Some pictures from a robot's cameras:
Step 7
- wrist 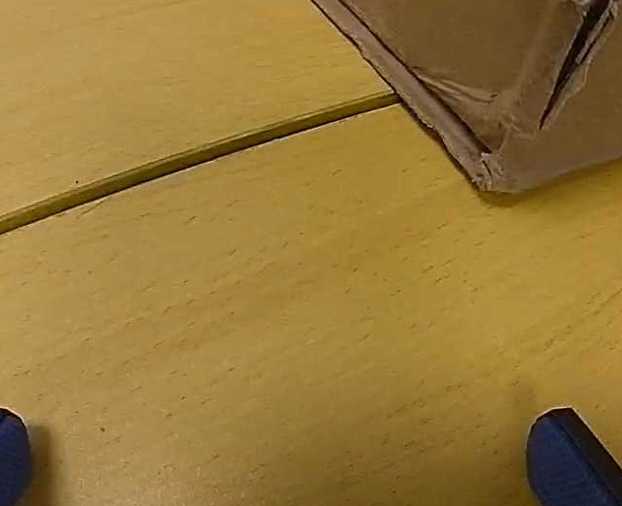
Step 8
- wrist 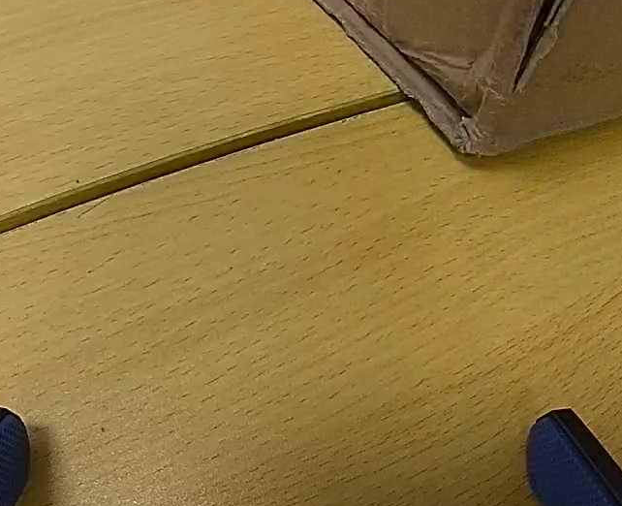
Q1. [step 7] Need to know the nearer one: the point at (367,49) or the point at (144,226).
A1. The point at (144,226)

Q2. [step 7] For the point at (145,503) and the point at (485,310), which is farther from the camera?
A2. The point at (485,310)

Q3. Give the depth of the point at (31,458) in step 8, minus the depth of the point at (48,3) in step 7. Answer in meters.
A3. -0.099 metres

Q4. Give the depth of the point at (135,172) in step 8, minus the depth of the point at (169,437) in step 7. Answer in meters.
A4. 0.039 metres

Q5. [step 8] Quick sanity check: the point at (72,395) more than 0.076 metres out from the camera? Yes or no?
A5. Yes

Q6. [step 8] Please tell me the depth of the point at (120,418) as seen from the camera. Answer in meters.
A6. 0.121 metres

